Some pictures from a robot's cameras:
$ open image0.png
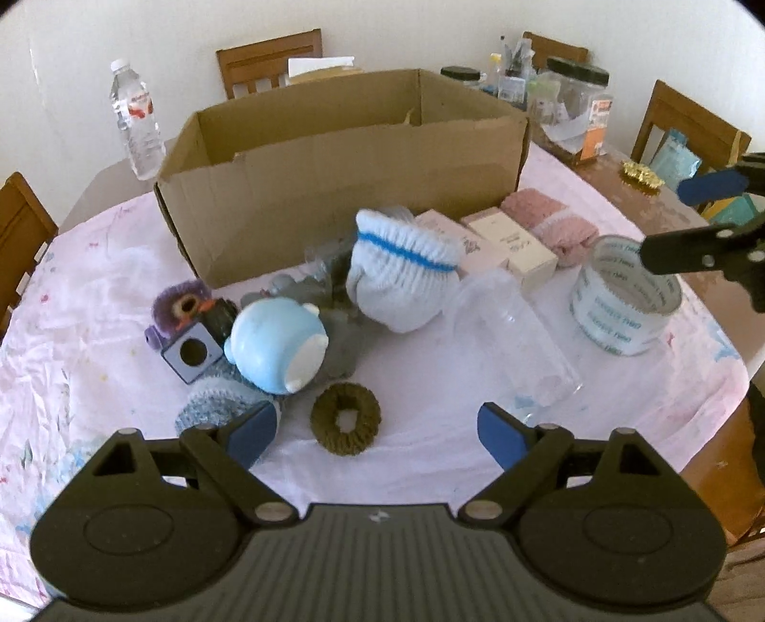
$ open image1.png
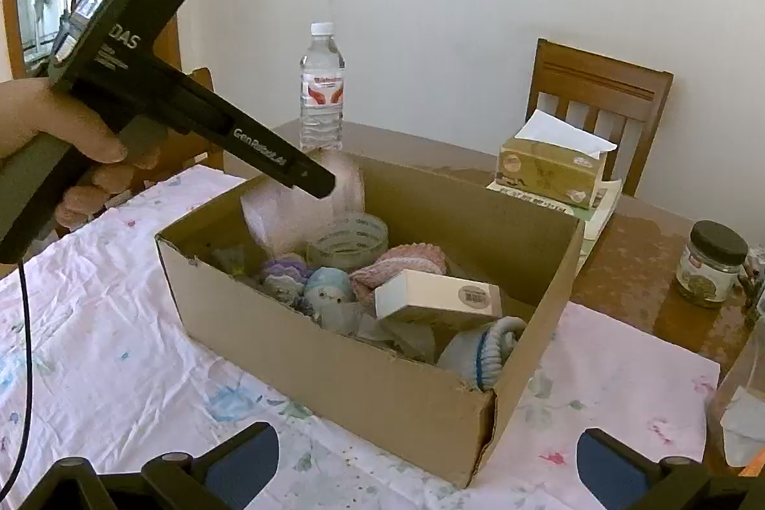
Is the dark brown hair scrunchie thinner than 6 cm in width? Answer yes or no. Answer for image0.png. Yes
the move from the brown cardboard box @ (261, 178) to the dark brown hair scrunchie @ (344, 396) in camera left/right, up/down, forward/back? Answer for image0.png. Right by 5.8 cm, down by 13.8 cm, back by 1.8 cm
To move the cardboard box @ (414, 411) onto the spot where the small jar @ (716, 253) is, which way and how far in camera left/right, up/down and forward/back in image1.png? Right by 31.5 cm, up by 12.4 cm, forward by 16.9 cm
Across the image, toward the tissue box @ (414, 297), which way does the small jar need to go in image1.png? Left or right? Left
